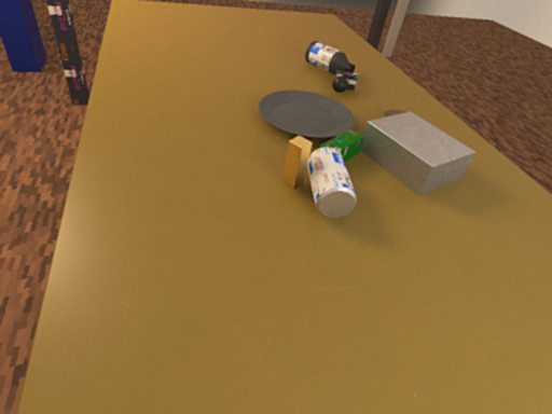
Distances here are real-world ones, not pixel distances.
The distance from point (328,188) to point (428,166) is 21.2 centimeters.
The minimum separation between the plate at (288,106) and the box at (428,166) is 4.2 centimeters.
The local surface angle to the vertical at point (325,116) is 90 deg.
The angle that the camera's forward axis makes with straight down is 49 deg.
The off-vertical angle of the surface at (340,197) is 0 deg.
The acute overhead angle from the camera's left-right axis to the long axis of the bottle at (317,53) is 45 deg.
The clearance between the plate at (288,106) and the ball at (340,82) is 6.9 centimeters.
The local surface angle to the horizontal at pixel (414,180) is 90 deg.
